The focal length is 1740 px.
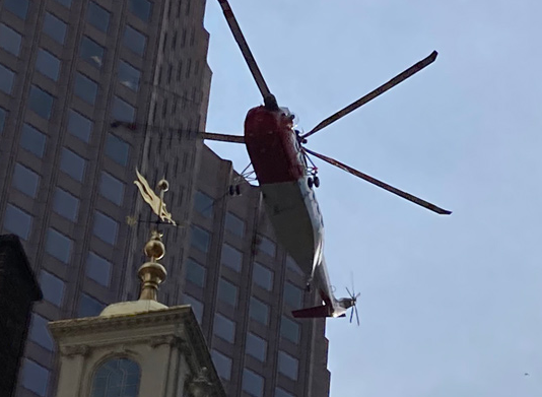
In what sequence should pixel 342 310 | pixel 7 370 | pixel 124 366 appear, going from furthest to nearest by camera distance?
pixel 342 310, pixel 124 366, pixel 7 370

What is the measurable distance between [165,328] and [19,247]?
318 inches

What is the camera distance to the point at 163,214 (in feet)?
116

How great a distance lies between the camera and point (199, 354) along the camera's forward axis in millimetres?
30867

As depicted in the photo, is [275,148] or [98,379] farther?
[275,148]

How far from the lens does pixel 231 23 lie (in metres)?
51.7

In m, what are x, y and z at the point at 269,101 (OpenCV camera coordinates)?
(-0.04, -2.85, 51.01)

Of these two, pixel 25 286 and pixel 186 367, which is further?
pixel 186 367

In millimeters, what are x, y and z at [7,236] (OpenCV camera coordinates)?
(-3358, 479, 22247)

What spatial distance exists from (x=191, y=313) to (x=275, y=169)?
20.2 meters

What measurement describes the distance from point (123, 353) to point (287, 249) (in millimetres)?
23674

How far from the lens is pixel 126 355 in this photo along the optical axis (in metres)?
30.3

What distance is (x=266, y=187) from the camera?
5028 cm

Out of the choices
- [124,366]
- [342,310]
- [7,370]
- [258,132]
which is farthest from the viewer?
[342,310]

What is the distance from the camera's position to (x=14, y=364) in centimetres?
2217

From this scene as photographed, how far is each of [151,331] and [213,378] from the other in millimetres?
1767

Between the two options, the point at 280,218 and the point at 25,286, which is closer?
the point at 25,286

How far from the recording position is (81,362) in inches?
1198

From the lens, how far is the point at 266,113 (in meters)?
50.2

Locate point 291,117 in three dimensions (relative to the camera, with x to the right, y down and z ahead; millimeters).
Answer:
(609, -2375, 50969)

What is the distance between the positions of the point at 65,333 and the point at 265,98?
21.7 metres

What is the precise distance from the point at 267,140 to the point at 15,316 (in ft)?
92.4

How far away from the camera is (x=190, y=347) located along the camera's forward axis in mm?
30400
